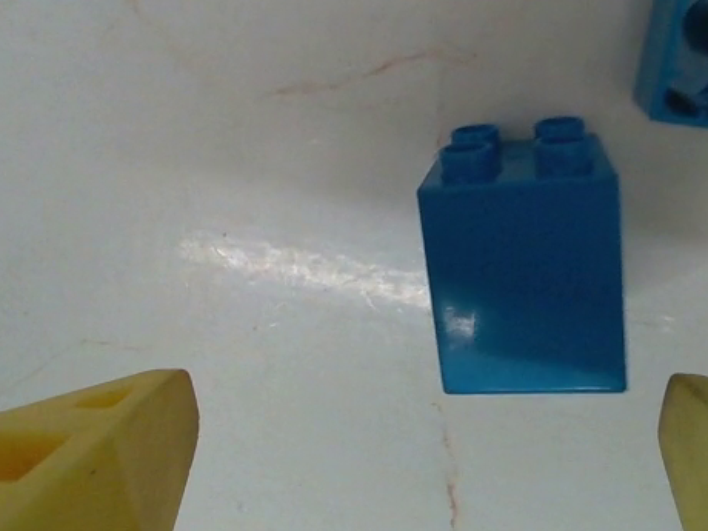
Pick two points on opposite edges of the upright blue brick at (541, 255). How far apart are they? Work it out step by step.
True span ≈ 3.1 cm
Endpoints: (427, 260), (621, 253)
Apparent span = √((621 - 427)² + (260 - 253)²) = 194 px
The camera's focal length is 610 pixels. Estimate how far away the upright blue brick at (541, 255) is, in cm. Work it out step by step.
Depth = focal length · true span / apparent span = 610 · 3.1 / 194 = 9.7 cm
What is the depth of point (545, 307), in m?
0.099
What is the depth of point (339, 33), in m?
0.124
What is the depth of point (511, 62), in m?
0.119
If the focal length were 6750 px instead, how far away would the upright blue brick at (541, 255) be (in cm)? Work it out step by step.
Depth = focal length · true span / apparent span = 6750 · 3.1 / 194 = 107.9 cm
